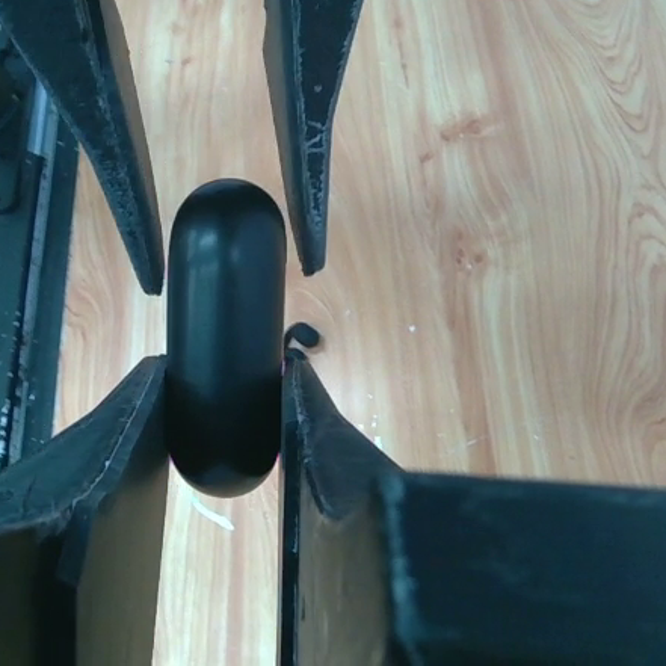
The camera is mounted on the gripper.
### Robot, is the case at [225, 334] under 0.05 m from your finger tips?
Yes.

